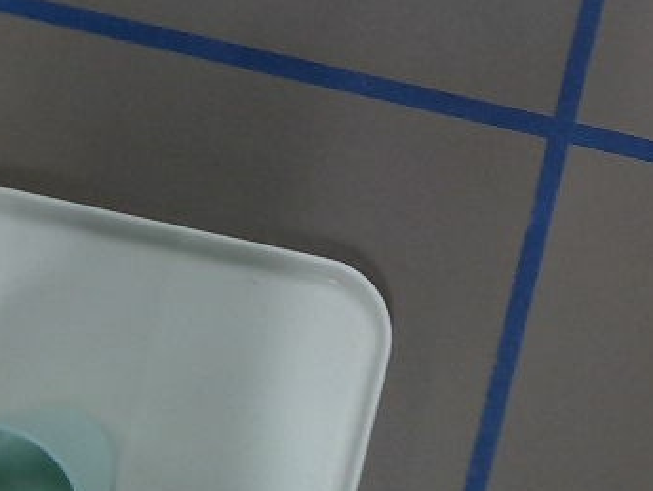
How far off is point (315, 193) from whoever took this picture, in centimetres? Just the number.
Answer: 39.5
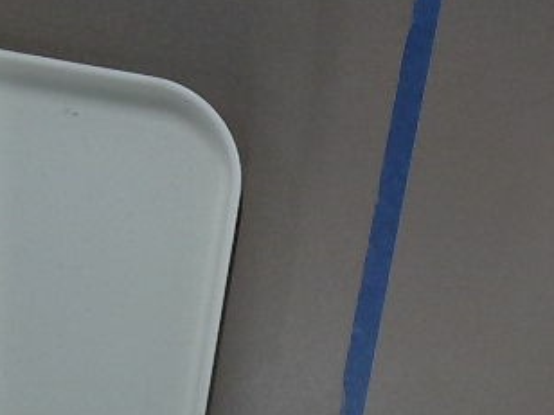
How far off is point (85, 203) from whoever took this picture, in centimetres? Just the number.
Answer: 31.6
